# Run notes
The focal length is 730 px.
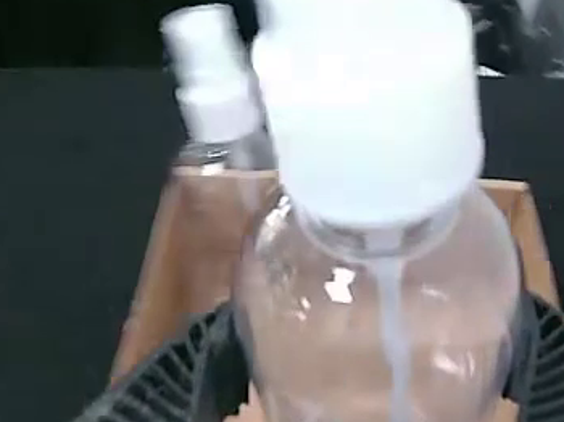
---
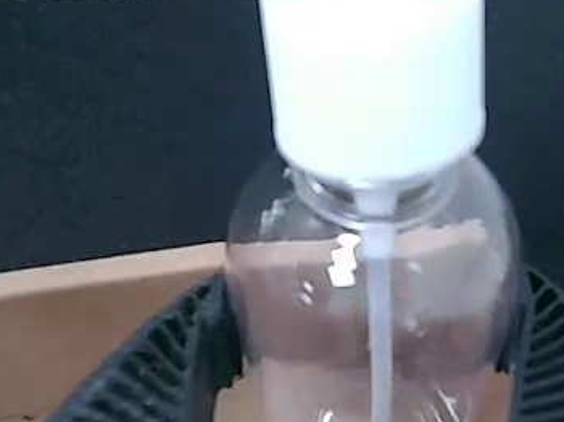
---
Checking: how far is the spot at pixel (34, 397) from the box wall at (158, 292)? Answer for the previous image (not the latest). The estimated distance from the box wall at (158, 292) to the spot at pixel (34, 397) is 2.6 in.
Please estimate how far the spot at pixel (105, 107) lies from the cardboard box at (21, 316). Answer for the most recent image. The cardboard box at (21, 316) lies at a distance from the spot at pixel (105, 107) of about 4.3 in.
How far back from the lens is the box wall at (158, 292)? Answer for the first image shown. The box wall at (158, 292) is at a depth of 11.6 in.
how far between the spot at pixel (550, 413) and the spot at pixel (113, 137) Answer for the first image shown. The distance from the spot at pixel (550, 413) to the spot at pixel (113, 137) is 13.5 in.
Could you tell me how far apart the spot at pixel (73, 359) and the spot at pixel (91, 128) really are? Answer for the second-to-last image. In the real scene, the spot at pixel (73, 359) and the spot at pixel (91, 128) are separated by 5.8 in, point to point.
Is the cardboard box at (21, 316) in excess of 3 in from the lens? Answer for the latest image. Yep.
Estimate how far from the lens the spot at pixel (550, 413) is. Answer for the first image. From the lens, the spot at pixel (550, 413) is about 3.8 in away.
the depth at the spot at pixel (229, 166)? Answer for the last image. The distance from the camera to the spot at pixel (229, 166) is 9.4 in.
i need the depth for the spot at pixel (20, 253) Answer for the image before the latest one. The spot at pixel (20, 253) sits 14.0 in from the camera.
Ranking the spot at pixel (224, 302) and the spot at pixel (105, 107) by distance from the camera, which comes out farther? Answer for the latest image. Given the spot at pixel (224, 302) and the spot at pixel (105, 107), the farther one from the lens is the spot at pixel (105, 107).
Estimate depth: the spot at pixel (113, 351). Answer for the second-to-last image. Relative to the camera, the spot at pixel (113, 351) sits at a depth of 12.5 in.
